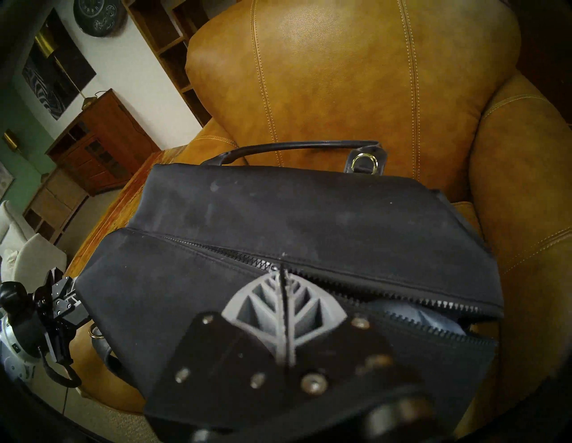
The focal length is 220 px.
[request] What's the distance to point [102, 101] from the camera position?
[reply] 1.75 metres.
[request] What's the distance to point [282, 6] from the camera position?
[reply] 0.37 metres.
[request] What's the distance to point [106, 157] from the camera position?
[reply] 2.12 metres.
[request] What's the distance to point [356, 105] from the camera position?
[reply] 0.38 metres.
